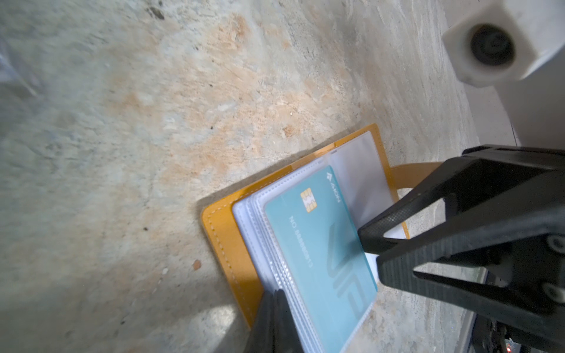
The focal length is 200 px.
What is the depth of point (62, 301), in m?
0.063
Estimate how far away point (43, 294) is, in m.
0.061
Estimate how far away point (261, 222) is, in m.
0.092
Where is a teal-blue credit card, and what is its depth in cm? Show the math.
Location: (309, 217)
Edge pixels: (296, 185), (355, 328)
Apparent size = √((355 - 296)² + (328 - 185)²) = 155 px
Actual size ≈ 8.7 cm
Distance = focal length · actual size / apparent size = 200 · 8.7 / 155 = 11.2 cm
